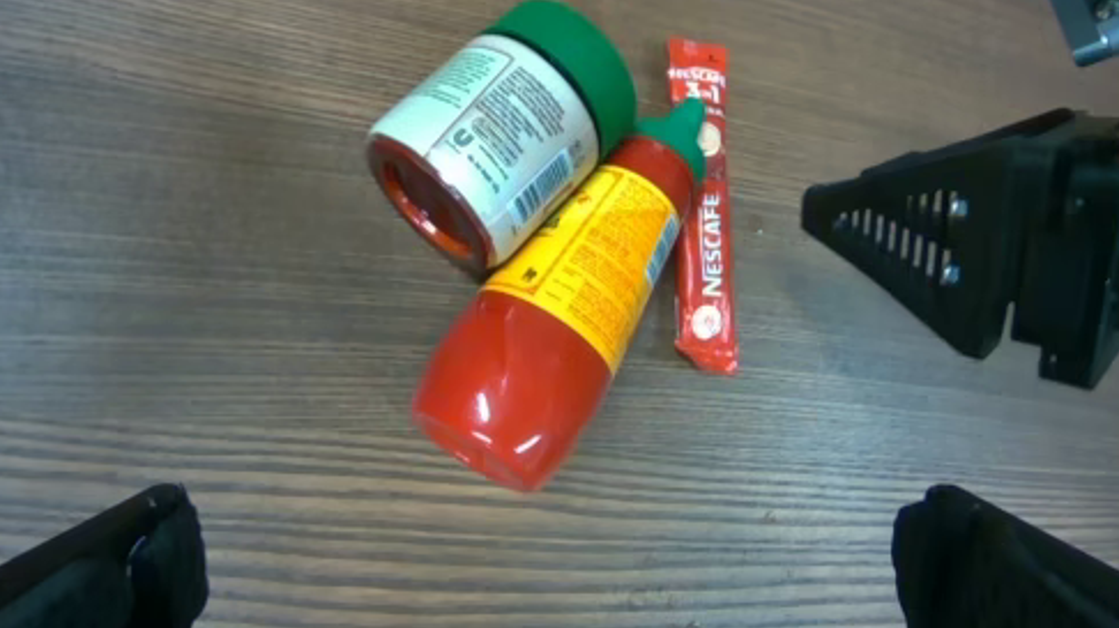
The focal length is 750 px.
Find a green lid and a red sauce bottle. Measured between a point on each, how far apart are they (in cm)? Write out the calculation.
Green lid: pixel (542, 21), depth ≈ 26.5 cm
Red sauce bottle: pixel (526, 362), depth ≈ 24.4 cm
Offset across the image ≈ 11.8 cm
Depth offset = 26.5 − 24.4 = 2.1 cm
Total distance = √(offset across the image² + depth offset²) = √(11.8² + 2.1²) = 12.0 cm
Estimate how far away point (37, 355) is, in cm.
24.7
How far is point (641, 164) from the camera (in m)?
0.290
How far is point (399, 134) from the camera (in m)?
0.244
